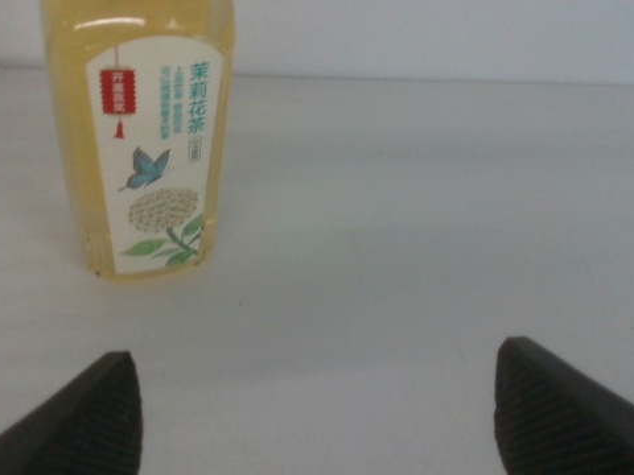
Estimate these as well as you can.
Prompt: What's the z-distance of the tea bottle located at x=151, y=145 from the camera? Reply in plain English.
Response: The depth is 22.4cm.

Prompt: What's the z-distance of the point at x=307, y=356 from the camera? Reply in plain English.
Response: Depth: 27.9cm.

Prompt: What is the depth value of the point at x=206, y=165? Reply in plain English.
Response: The depth is 24.6cm.

